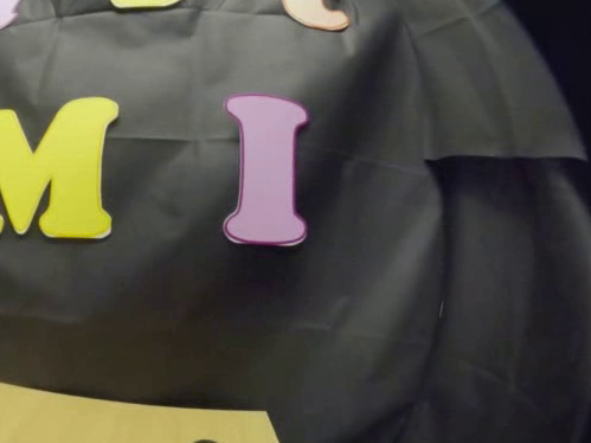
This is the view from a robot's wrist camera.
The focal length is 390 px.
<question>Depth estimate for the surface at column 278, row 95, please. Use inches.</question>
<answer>About 29 inches</answer>
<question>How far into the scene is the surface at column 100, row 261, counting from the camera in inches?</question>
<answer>About 25 inches</answer>
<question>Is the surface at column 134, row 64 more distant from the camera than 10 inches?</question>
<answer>Yes</answer>
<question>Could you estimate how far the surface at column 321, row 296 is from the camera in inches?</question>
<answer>About 30 inches</answer>
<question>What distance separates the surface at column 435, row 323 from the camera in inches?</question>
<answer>About 33 inches</answer>
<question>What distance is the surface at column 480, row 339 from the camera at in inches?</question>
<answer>About 28 inches</answer>
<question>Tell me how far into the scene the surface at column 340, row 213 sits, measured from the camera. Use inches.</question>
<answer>About 30 inches</answer>
